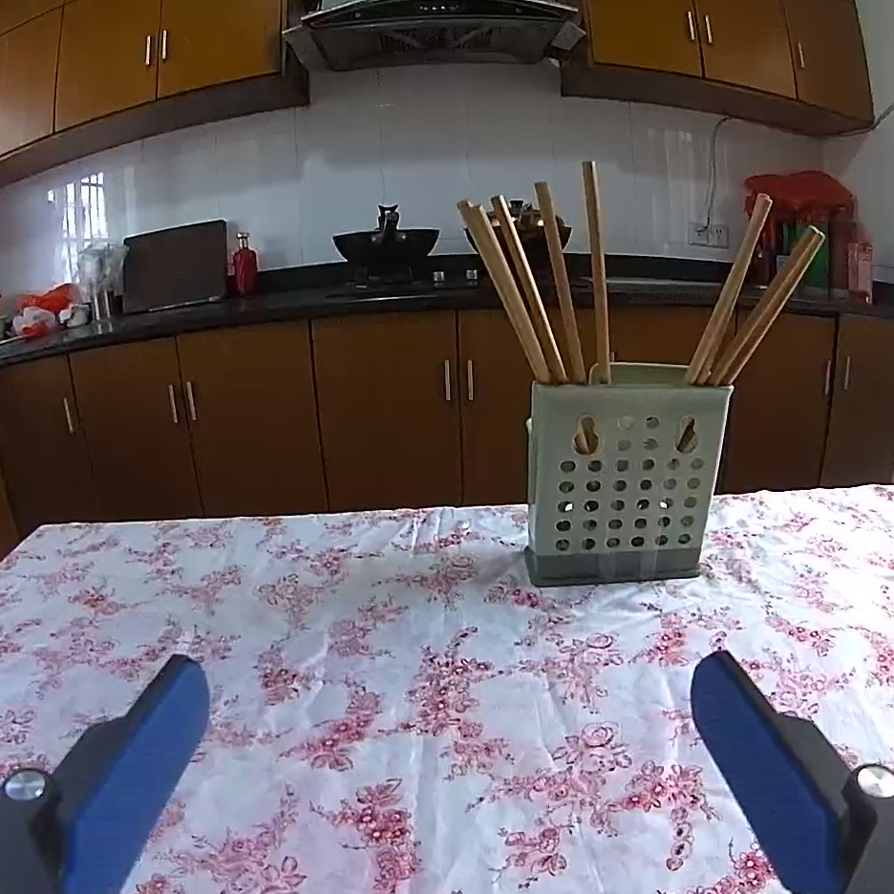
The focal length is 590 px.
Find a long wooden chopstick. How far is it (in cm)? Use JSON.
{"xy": [723, 308], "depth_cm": 32.0}
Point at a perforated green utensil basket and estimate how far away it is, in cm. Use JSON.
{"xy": [617, 511], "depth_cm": 38.8}
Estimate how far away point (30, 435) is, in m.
1.506
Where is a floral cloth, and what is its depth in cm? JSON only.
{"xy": [453, 847], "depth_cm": 21.4}
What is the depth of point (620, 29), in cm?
130.9
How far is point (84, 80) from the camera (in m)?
1.255
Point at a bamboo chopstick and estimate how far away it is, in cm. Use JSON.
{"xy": [484, 244], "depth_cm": 28.9}
